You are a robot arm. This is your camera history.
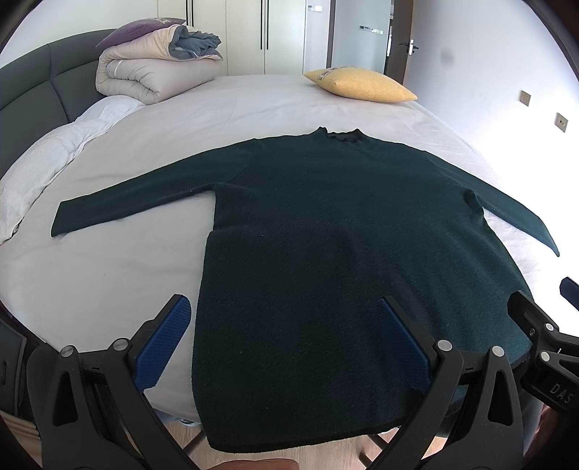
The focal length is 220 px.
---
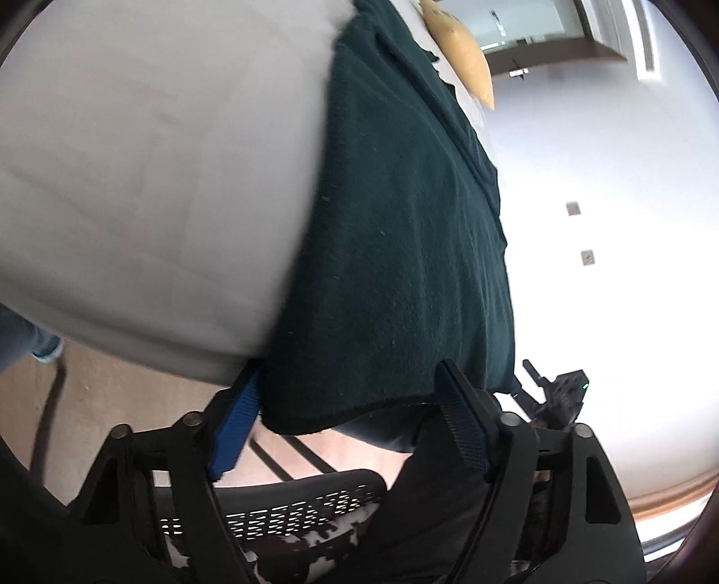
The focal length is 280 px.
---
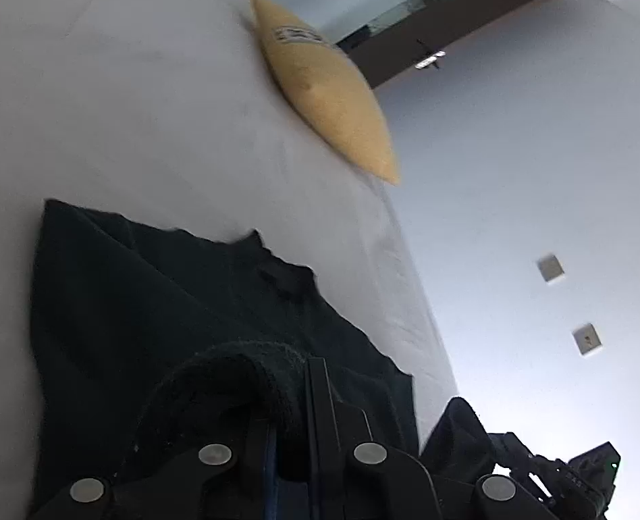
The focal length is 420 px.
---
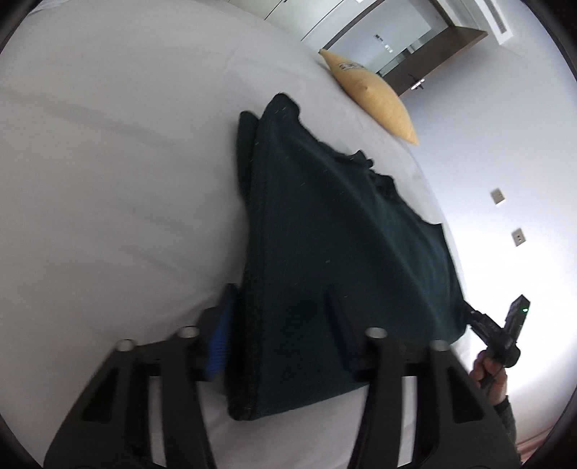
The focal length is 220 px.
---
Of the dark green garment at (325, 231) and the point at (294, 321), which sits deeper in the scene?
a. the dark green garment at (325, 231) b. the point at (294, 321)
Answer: a
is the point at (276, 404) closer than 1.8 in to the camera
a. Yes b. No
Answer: b
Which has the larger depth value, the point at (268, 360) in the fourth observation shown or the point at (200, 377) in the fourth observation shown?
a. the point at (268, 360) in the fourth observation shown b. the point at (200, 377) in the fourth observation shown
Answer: a
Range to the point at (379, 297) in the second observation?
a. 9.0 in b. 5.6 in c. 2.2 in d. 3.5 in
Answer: b
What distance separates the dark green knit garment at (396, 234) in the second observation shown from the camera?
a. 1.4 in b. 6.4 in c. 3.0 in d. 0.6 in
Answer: b
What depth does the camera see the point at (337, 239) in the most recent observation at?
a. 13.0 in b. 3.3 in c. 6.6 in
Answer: c
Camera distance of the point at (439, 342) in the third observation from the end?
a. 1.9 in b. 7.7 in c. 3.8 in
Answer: b
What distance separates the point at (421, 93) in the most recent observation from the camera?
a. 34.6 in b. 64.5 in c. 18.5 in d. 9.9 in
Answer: b
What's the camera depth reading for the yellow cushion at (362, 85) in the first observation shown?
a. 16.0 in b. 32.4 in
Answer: b
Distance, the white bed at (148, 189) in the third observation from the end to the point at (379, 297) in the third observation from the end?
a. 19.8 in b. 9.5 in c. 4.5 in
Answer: c
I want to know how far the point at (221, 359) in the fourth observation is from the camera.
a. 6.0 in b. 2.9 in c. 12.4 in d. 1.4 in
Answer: b
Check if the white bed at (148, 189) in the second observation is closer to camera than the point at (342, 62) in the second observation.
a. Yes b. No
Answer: a
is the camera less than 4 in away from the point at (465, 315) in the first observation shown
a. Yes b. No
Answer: b
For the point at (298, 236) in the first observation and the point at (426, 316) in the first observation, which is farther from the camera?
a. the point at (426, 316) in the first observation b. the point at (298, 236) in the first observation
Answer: b
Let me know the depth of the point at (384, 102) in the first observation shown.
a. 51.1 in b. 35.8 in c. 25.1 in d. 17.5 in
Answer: b
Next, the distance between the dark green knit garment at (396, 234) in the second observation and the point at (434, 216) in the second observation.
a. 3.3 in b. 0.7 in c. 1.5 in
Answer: a
